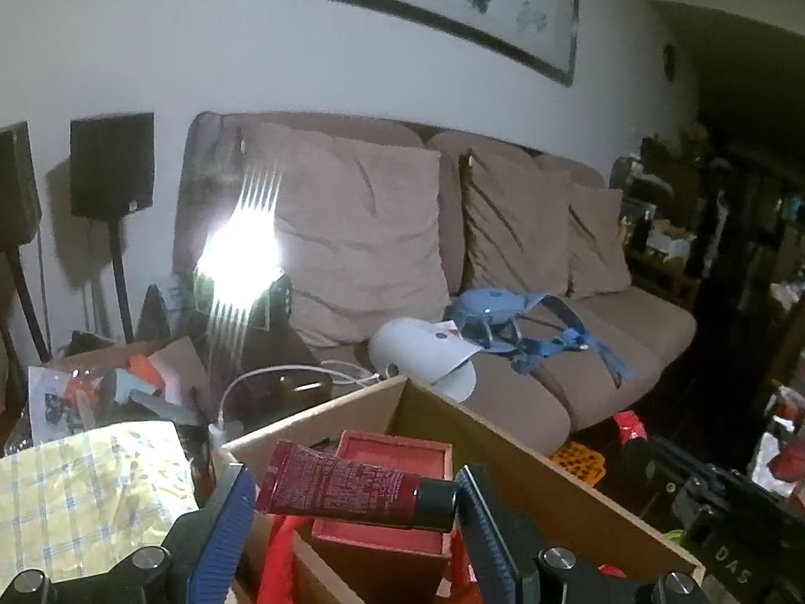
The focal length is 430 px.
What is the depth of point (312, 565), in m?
0.262
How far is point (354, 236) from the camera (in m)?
0.927
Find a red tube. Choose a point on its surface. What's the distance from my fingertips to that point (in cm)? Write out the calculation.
Where the fingertips would meet: at (351, 476), depth ≈ 13.1 cm
Red tube: at (350, 495), depth ≈ 11.0 cm
Ahead = object depth - fingertip depth = 11.0 - 13.1 = -2.1 cm
Right of the fingertips ≈ 0.0 cm
Down from the fingertips ≈ 0.0 cm
Distance = √(ahead² + right² + down²) = √((-2.1)² + 0.0² + 0.0²) = 2.1 cm
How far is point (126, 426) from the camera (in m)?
0.403
